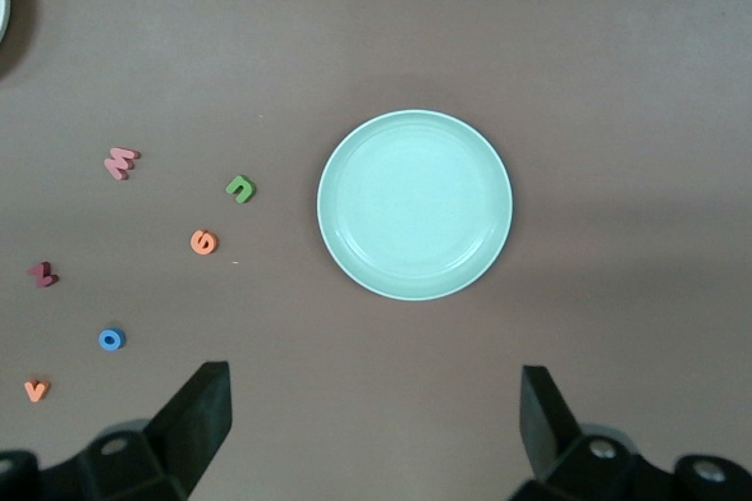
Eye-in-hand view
Operator question: how far should I jog the arm left/right and up/down to center on the round mint-green plate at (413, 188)?
Answer:
Right 2 centimetres / up 3 centimetres.
